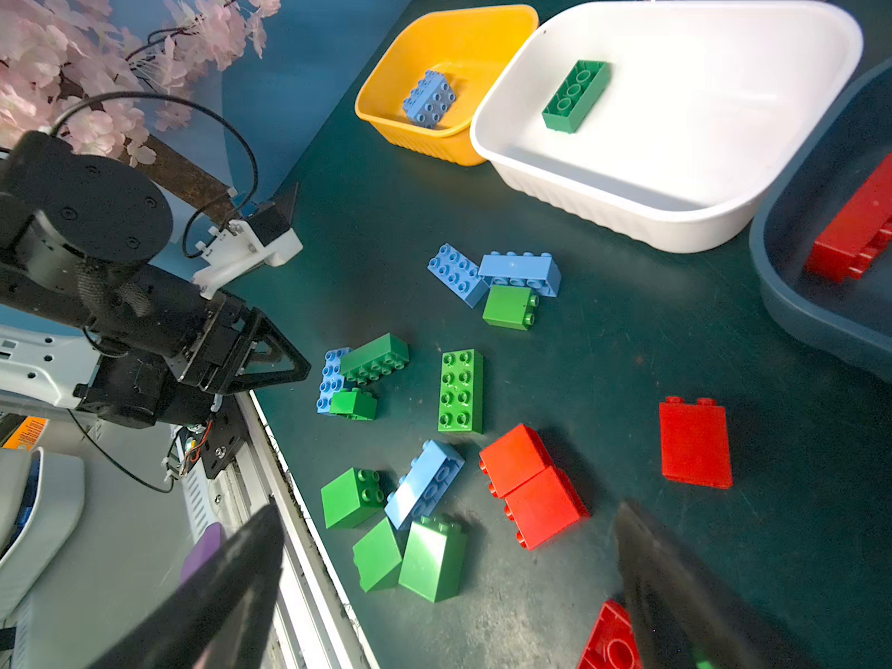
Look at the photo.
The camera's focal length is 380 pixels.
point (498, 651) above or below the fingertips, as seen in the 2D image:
Below
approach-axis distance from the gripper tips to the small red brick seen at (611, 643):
0.041m
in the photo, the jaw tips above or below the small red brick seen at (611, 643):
Above
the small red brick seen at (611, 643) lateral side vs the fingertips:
Right
